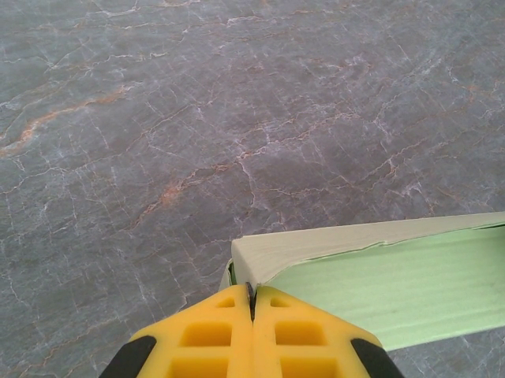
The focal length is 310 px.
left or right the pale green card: right
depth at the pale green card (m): 0.132
